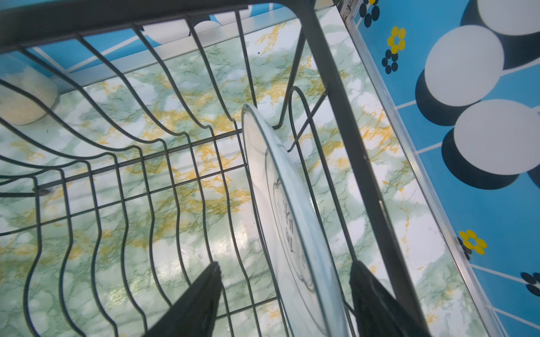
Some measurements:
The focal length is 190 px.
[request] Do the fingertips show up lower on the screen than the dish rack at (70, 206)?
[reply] Yes.
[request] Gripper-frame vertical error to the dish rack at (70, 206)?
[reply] In the gripper's frame, the vertical correction needed to align with the dish rack at (70, 206) is 4.3 cm down.
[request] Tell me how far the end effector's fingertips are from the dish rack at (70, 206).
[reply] The dish rack at (70, 206) lies roughly 25.9 cm from the fingertips.
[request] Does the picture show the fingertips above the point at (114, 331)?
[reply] Yes.
